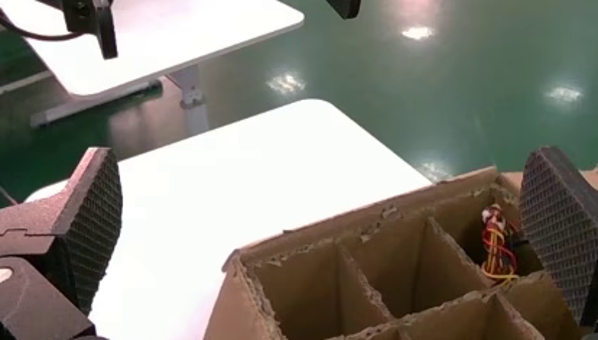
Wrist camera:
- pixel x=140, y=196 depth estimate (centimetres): 99.8
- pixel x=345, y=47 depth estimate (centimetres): 274.1
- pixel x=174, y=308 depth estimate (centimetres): 80.4
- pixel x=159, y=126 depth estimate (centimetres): 230.3
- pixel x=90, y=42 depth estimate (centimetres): 142.7
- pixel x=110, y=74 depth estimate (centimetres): 129.9
